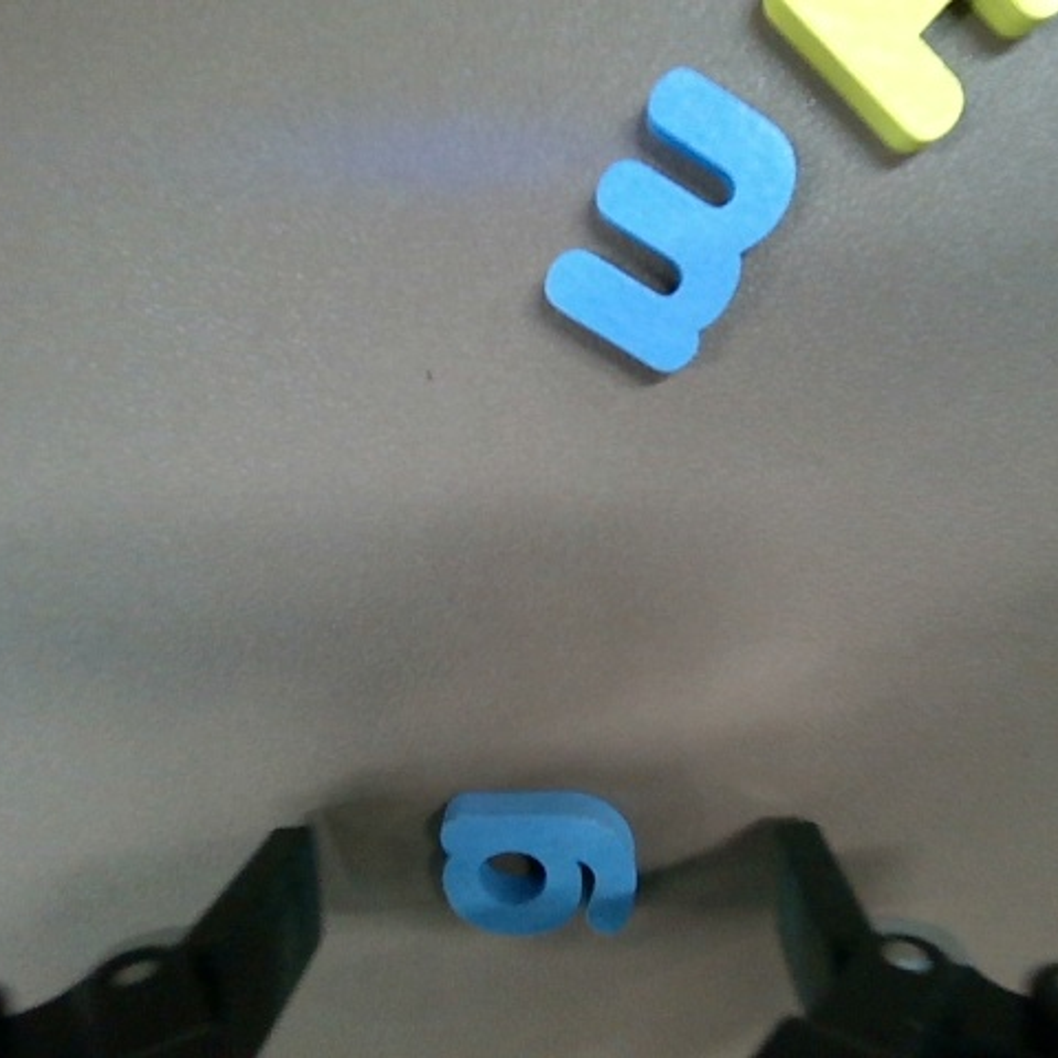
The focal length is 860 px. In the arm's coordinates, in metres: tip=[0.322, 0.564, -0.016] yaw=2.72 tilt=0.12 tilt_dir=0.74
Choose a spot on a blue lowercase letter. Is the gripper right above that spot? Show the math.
Blue lowercase letter: at (538, 865)
Where the gripper would land: (548, 843)
Error right in the image ≈ -0.001 m
Error up in the image ≈ 0.004 m
Image right, in the arm's axes = (cos(yaw), sin(yaw)) = (cos(2.72), sin(2.72)) = (-0.912, 0.409)
Image up, in the arm's axes = (-sin(yaw), cos(yaw)) = (-0.409, -0.912)
Move = error right · image right + error up · image up = -0.001 · (-0.912, 0.409) + 0.004 · (-0.409, -0.912) = (-0.001, -0.004) m
Target = tip + move = (0.322, 0.564) + (-0.001, -0.004) = (0.321, 0.560) m
Length of the move = √((-0.001)² + (-0.004)²) = 0.004 m
Lined up (within 0.02 m)? 0.004 < 0.02, so yes
